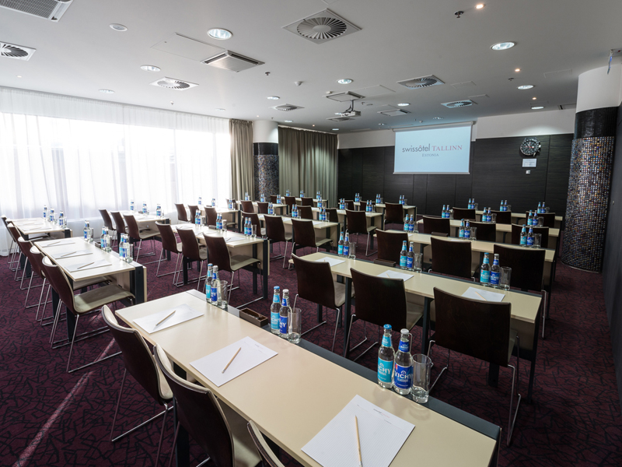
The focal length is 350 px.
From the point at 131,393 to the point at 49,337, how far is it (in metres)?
1.49

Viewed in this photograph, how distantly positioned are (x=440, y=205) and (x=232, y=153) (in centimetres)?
690

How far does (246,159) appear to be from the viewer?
10.9 meters

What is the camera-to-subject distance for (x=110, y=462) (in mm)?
1982

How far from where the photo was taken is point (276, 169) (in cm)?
1114

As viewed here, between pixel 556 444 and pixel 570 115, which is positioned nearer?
pixel 556 444

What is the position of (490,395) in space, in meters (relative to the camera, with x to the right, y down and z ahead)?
(1.32, 1.19, 2.60)

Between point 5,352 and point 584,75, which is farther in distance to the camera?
point 584,75

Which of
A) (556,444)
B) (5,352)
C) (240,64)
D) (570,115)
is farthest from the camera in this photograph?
(570,115)

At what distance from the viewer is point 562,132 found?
900 cm

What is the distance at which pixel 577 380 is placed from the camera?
9.11ft

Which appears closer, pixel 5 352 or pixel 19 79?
pixel 5 352

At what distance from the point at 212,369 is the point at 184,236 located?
3.24 m

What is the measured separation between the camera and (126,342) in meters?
1.58

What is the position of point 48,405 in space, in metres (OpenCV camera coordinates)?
(-1.84, 1.20, 2.46)

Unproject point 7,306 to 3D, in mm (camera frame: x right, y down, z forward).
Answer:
(-3602, 862, 4152)

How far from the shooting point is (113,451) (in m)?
2.05

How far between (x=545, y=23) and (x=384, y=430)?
4.51m

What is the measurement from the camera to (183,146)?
941cm

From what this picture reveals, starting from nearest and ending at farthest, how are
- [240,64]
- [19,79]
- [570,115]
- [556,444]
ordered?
[556,444]
[240,64]
[19,79]
[570,115]

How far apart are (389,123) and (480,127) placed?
2632 mm

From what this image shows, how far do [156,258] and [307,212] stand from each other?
9.68ft

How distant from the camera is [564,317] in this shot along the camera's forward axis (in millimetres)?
3927
